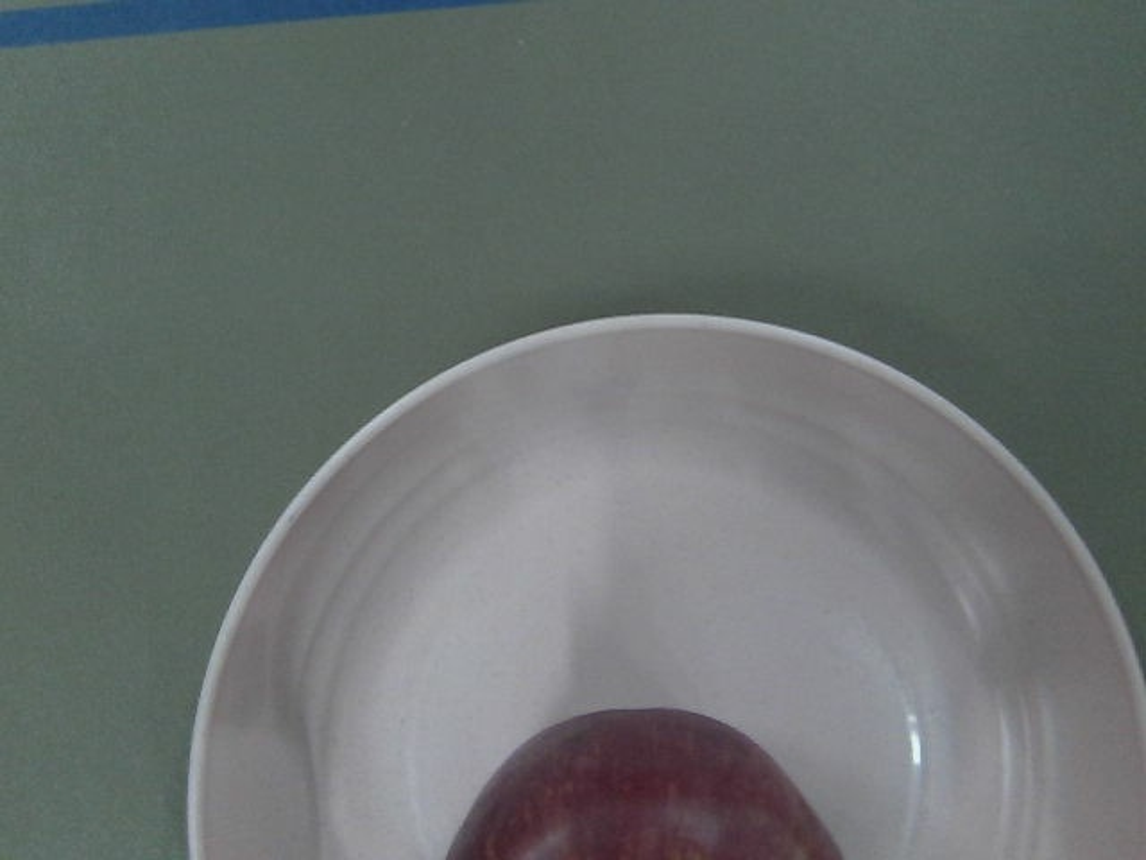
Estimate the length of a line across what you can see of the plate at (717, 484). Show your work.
Actual size ≈ 18.3 cm
Edges: (240, 587), (1107, 587)
Size in the image = 1107 - 240 = 867 px
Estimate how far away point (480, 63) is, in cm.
21.2
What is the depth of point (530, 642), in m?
0.197
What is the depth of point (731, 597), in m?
0.197
